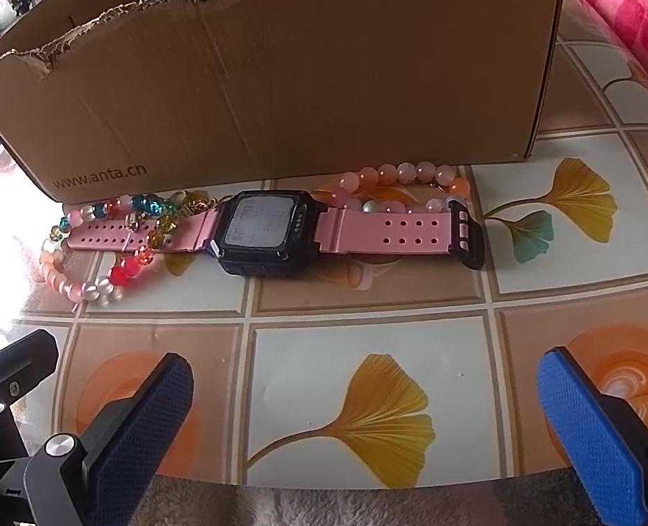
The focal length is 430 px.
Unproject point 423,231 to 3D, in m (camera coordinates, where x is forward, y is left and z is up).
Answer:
(0.174, -0.041, 0.013)

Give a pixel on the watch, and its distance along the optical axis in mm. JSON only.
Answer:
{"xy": [266, 232], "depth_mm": 180}

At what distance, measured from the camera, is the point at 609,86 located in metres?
0.214

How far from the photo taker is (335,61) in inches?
5.74

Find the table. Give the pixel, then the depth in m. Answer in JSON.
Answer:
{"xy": [608, 336], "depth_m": 0.140}

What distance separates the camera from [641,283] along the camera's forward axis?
0.147 meters

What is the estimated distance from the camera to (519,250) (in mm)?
170

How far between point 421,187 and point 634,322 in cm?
11.6

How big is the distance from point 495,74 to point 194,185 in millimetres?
159

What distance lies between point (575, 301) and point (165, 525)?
189 millimetres

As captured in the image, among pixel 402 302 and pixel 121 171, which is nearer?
pixel 402 302

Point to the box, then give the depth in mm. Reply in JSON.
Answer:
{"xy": [297, 74], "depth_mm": 151}

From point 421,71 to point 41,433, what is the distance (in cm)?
24.1

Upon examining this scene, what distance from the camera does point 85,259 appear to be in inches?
8.72

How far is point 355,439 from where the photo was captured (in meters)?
0.145

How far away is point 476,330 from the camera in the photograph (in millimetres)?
157

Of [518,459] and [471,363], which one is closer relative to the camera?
[518,459]

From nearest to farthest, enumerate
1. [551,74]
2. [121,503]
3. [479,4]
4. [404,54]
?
1. [121,503]
2. [479,4]
3. [404,54]
4. [551,74]

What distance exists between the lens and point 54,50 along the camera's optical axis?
0.430 feet

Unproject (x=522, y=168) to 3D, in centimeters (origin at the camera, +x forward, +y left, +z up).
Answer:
(19.3, -9.9, 4.7)
